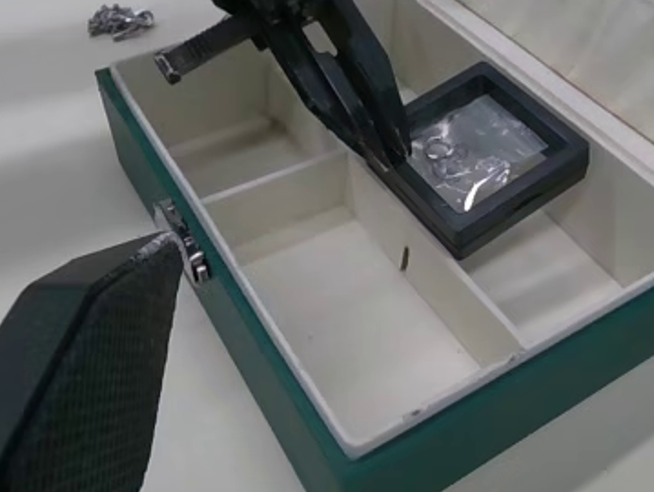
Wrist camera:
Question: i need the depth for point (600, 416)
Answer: 27.0 cm

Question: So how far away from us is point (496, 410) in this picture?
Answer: 22.6 cm

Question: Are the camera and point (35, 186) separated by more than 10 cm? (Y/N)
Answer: Y

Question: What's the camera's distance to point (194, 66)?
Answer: 28.7 cm

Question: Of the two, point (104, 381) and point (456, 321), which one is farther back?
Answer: Point (456, 321)

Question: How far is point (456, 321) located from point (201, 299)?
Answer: 10.5 cm

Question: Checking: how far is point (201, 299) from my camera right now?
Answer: 29.9 cm

